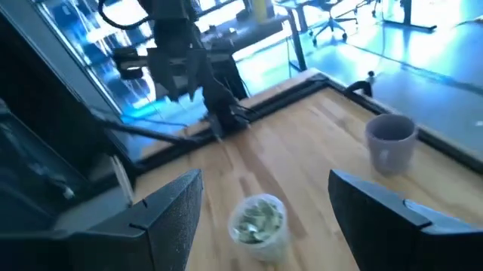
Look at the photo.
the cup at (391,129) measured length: 4.8 inches
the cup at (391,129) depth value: 19.6 inches
